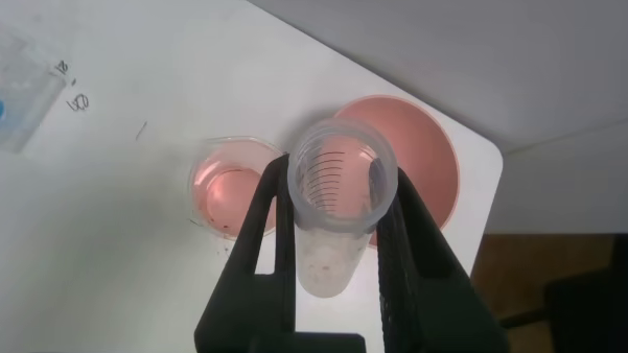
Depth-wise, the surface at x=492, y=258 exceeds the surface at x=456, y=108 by 771 millimetres.
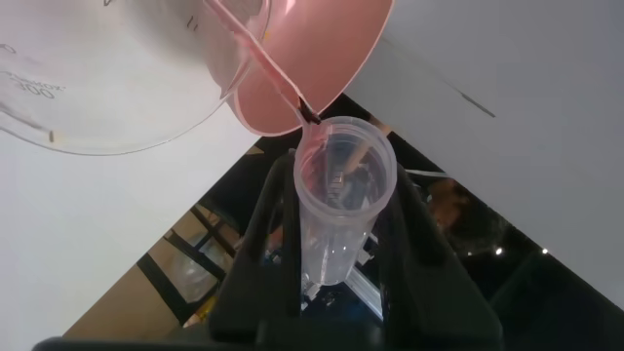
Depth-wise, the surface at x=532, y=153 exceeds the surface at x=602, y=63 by 141 millimetres.
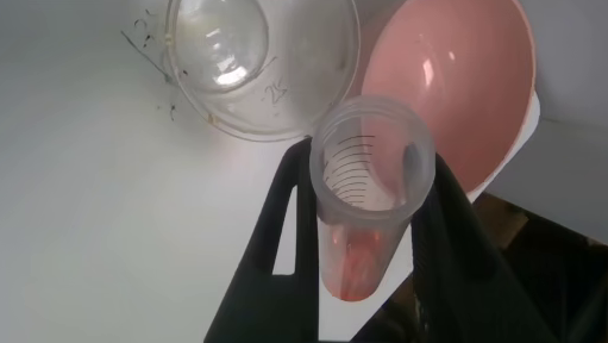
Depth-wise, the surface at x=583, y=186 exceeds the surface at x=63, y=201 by 248 millimetres.
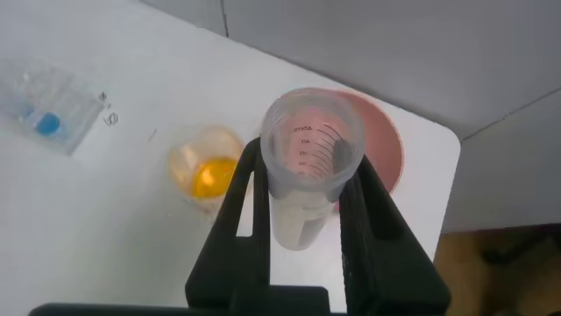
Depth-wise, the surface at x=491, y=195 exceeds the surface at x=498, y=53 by 300 millimetres.
